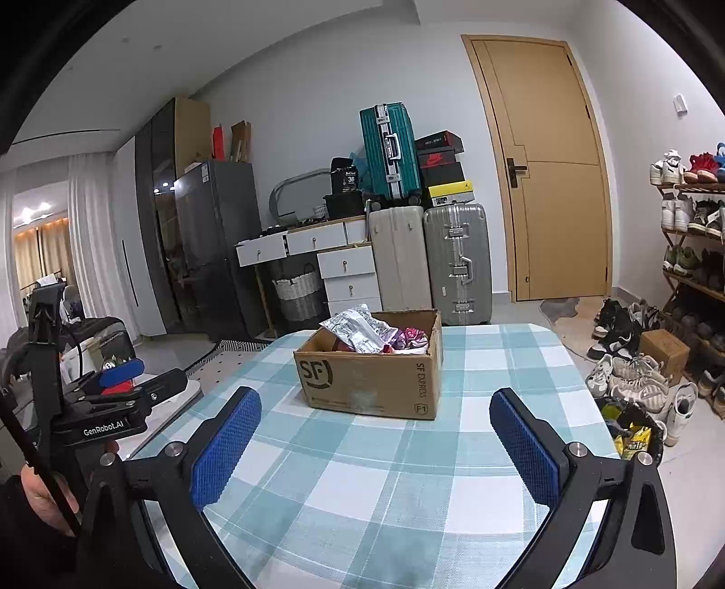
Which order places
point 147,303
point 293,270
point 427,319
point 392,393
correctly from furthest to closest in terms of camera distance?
1. point 147,303
2. point 293,270
3. point 427,319
4. point 392,393

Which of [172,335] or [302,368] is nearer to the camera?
[302,368]

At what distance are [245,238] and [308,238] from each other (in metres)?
0.712

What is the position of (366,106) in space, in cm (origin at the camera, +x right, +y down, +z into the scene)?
(-8.2, -163.0, 175.4)

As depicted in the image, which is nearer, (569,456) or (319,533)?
(569,456)

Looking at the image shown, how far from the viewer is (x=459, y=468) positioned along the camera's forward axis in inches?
11.28

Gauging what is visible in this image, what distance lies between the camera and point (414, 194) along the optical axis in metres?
1.531

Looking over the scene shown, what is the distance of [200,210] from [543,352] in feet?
7.701

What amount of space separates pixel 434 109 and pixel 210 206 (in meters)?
1.875

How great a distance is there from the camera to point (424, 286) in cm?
165.7

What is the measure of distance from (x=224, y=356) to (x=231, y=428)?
2.097 meters

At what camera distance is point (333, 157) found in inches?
75.81

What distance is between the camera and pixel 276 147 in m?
1.979

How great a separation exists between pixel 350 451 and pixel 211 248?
6.917ft

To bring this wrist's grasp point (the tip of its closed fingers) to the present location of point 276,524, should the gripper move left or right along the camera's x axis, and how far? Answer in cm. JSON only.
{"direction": "left", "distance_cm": 11.4}

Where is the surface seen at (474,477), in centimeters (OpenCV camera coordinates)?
(11.3, 19.0, 26.9)

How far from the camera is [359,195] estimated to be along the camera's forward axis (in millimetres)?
1594

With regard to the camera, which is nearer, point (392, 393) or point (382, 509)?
point (382, 509)

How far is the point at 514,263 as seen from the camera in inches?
78.70

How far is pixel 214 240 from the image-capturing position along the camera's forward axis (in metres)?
1.844

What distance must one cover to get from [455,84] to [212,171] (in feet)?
6.564

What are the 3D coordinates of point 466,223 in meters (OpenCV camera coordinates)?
(0.502, -0.504, 1.449)

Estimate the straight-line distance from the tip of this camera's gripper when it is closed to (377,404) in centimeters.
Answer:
26.7

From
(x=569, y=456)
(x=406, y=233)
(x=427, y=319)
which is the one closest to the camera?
(x=569, y=456)

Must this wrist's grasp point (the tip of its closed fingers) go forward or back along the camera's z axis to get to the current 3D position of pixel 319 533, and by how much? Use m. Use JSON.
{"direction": "forward", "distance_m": 0.095}

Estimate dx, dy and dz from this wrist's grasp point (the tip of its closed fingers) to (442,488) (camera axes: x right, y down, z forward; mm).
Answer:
(73, 161, 135)

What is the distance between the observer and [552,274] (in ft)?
6.452
